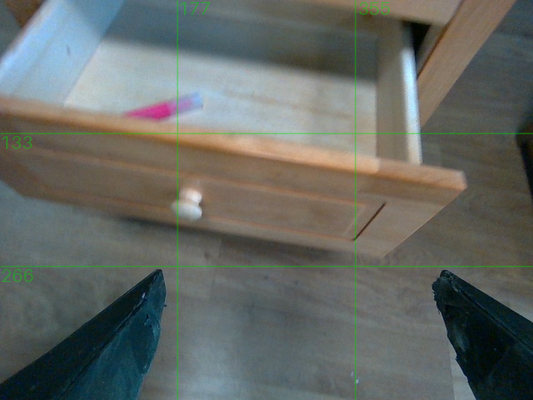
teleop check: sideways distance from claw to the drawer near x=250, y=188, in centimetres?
Lining my fingers up with the drawer near x=250, y=188 takes a sideways move of 2 centimeters left.

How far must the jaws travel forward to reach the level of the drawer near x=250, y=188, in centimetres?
The along-axis distance from the fingertips to the drawer near x=250, y=188 works out to 14 centimeters.

